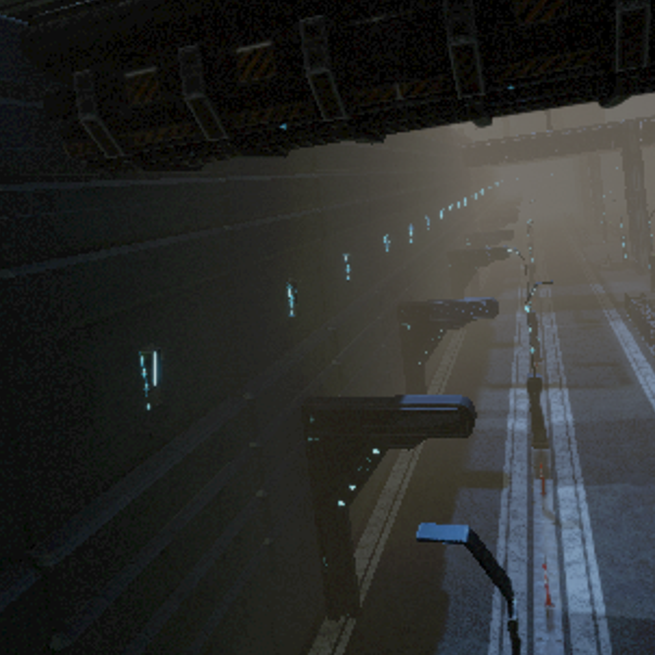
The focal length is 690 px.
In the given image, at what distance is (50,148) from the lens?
25.0ft

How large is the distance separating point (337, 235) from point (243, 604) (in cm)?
1110

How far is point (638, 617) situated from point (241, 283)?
10.8 metres

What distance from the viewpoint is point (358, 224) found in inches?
876

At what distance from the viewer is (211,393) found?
1199cm

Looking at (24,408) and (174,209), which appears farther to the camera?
(174,209)

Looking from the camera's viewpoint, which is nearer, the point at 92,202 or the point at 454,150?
the point at 92,202

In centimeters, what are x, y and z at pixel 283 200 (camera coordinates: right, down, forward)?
(-106, -292, 1542)

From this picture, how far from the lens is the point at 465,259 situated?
144 ft

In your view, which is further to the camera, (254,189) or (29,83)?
(254,189)

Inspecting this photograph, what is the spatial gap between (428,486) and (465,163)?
41.8 meters

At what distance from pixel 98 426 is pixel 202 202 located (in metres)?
4.40

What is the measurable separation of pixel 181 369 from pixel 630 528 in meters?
14.0

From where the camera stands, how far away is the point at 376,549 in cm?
1958

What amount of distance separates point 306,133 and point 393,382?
18.8 metres

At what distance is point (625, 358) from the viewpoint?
35259 mm

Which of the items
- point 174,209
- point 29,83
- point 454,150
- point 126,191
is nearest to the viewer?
point 29,83

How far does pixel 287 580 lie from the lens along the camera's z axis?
49.4 feet

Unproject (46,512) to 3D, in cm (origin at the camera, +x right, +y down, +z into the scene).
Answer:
(-321, 207, 781)

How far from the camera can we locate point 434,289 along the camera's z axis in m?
37.5

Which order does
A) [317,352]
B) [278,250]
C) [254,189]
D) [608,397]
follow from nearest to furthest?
[254,189] < [278,250] < [317,352] < [608,397]

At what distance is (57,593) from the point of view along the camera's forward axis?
7.71m

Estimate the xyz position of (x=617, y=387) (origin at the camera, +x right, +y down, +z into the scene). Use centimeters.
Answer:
(1170, 219, 3123)
